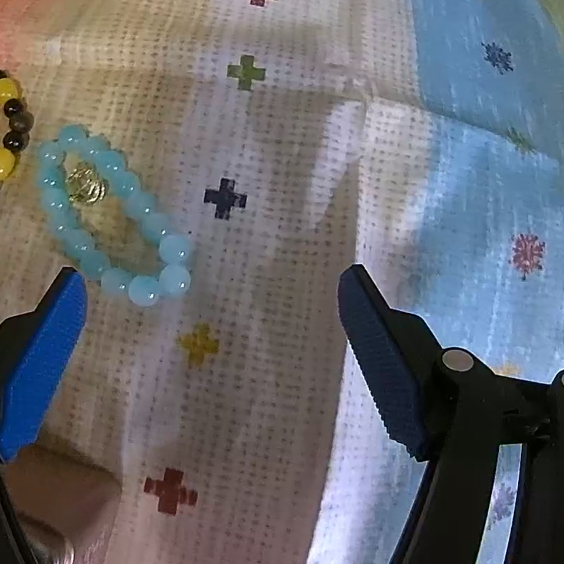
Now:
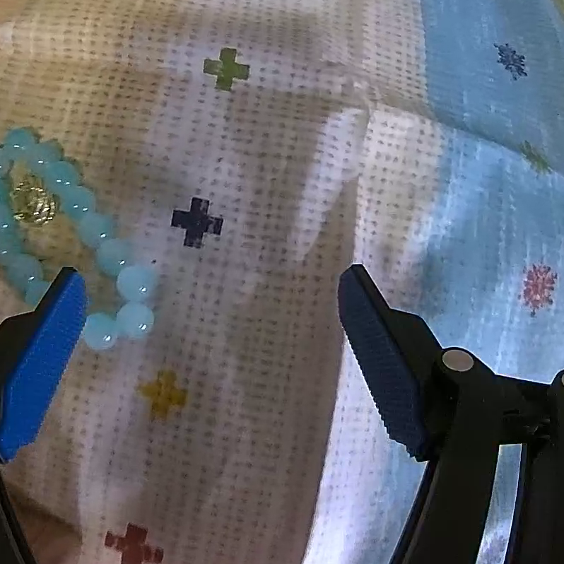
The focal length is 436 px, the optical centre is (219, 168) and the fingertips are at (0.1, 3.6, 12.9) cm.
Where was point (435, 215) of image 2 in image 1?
[427, 190]
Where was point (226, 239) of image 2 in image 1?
[250, 212]
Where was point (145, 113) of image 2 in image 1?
[179, 110]
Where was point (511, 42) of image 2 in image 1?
[497, 41]
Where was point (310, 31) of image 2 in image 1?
[316, 38]
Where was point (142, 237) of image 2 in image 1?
[179, 212]
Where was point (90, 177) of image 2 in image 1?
[134, 164]
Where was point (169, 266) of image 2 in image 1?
[202, 236]
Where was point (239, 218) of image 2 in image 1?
[261, 194]
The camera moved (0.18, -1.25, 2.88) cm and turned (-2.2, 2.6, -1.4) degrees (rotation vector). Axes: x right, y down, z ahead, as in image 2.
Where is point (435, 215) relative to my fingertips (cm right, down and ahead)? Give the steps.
Same point in image 1: (427, 190)
Lens distortion: too large to triangulate
Depth ≈ 14.2 cm
Right of the camera ≈ 7.7 cm
Down from the camera ≈ 1.7 cm
From the fingertips = (right, down, depth) - fingertips = (7.7, 1.7, 14.2) - (0.1, 3.6, 12.9) = (7.6, -1.9, 1.3) cm
Would the fingertips close on that exact spot? no
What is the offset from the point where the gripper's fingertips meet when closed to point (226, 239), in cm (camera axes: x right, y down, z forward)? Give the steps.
Same point in image 1: (250, 212)
Lens distortion: small
Corrected for the turn = (250, 212) rotated by (2.2, -2.6, 1.4) degrees = (229, 196)
Parallax in y = 196 - 239 = -43 px
Pixels from centre = 196 - 168 = 28 px
Depth = (focal length * move down - pixels from centre * move ahead) / parallax = (436 * (-1.25) - 28 * 2.88) / (-43) = (-545 - 80.64) / (-43) = -625.64 / (-43) = 14.5 cm
Right of the camera = (x - centre x) * depth / focal length = (226 - 219) * 14.5 / 436 = 0.2 cm
Down from the camera = (y - centre y) * depth / focal length = (239 - 168) * 14.5 / 436 = 2.4 cm
From the fingertips = (right, down, depth) - fingertips = (0.2, 2.4, 14.5) - (0.1, 3.6, 12.9) = (0.1, -1.2, 1.6) cm
Would the fingertips close on that exact spot? no
